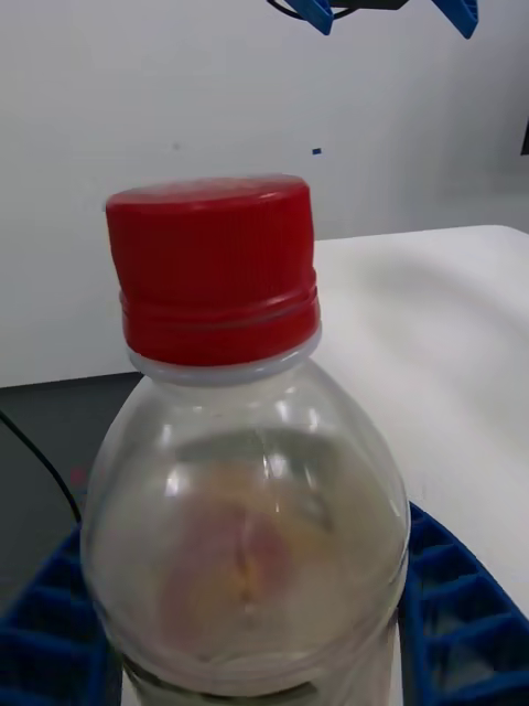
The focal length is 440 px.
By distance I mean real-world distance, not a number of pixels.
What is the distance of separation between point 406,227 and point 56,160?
134.9 centimetres

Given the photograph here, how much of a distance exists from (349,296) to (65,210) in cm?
139.2

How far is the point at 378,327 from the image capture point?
0.50m

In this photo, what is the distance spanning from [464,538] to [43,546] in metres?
1.26

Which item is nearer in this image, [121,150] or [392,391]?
[392,391]

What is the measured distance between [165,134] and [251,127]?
12.00 inches

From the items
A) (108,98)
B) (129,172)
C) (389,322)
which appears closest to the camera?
(389,322)

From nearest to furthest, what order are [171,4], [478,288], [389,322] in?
[389,322]
[478,288]
[171,4]

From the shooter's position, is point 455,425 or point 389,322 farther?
point 389,322

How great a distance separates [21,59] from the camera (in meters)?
1.36

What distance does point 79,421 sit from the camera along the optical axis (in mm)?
1682

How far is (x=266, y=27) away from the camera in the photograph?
1.39 metres

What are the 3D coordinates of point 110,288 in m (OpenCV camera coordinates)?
(-0.607, -0.276, 1.761)

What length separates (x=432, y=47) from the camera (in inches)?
57.25

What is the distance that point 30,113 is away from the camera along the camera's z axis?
1433 mm

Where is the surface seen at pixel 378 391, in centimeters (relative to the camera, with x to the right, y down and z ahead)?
(10.6, 3.1, 38.7)

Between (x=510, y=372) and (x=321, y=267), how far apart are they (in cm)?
37.8

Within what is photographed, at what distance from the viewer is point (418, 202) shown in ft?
5.64

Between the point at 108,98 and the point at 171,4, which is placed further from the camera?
the point at 108,98

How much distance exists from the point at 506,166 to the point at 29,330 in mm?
2040

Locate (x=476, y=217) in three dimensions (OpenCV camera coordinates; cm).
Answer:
(89.3, -57.1, 177.2)

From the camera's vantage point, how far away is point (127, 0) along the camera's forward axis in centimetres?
131.4

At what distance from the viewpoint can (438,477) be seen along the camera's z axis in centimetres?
29.1
